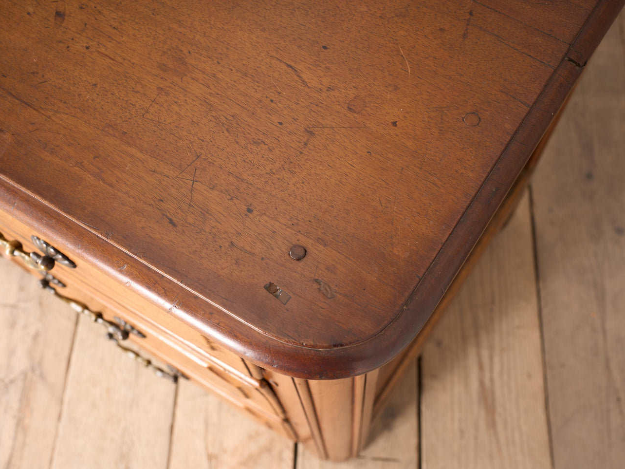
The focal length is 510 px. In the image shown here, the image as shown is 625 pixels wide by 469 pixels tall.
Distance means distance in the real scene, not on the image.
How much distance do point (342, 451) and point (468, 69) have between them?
25.3 inches

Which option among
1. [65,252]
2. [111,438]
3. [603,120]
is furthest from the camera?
[603,120]

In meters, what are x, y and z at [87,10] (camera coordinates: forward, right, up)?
(0.50, -0.22, 0.22)

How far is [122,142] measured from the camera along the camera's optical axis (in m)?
0.44

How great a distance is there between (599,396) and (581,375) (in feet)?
0.15

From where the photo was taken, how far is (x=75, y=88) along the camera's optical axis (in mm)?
462

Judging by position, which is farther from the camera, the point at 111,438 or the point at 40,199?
the point at 111,438

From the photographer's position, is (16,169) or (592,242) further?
(592,242)

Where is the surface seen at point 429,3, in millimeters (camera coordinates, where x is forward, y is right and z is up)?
(494, 114, 225)

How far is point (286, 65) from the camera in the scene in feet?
1.56

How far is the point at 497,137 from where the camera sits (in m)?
0.43

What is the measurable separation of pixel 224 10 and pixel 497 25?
0.26 m

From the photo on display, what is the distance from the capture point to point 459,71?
1.51ft

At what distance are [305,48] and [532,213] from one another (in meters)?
0.80

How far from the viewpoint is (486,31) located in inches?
18.7

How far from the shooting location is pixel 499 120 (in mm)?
441

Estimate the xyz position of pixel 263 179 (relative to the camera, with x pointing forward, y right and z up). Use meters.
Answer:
(0.43, -0.04, 0.05)

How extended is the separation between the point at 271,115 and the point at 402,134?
4.6 inches

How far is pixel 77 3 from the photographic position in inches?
19.9

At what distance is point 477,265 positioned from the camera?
1051 millimetres

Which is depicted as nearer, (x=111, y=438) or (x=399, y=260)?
(x=399, y=260)

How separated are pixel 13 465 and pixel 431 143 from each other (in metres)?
0.99

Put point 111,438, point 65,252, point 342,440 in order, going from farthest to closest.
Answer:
point 111,438
point 342,440
point 65,252
